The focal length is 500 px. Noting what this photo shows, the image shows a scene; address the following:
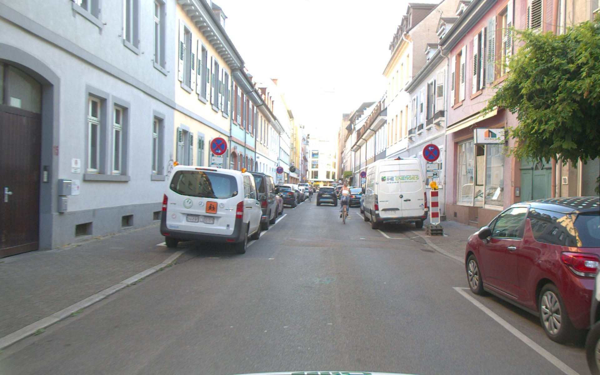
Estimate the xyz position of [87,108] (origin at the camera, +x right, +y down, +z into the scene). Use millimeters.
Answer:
(-5057, -1676, 11754)

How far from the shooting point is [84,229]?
39.7 ft

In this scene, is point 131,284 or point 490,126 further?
point 490,126

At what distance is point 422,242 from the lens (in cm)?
1569

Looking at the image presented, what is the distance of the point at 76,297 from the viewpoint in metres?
6.89

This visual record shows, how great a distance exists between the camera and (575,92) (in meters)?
8.22

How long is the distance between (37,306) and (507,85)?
8779mm

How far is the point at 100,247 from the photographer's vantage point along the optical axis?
11.3 meters

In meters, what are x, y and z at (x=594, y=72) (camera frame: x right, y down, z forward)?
(4.55, -1.68, 7.94)

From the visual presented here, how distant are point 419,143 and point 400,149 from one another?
8.02 m

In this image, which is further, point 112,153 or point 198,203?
point 112,153

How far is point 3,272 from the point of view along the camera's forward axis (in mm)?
8200

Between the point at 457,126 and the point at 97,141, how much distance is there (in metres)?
14.6

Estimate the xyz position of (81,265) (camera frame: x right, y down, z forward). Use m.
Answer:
(-4.09, 1.41, 9.24)

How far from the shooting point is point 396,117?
42475mm

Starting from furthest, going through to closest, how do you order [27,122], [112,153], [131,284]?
1. [112,153]
2. [27,122]
3. [131,284]

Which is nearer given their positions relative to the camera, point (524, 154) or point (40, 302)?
point (40, 302)

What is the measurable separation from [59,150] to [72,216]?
145 centimetres

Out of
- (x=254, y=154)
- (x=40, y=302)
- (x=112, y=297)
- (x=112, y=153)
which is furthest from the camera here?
(x=254, y=154)

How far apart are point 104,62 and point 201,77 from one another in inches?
425

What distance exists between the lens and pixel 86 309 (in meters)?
6.43

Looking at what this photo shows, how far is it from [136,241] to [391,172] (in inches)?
378

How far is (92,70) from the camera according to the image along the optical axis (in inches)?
471
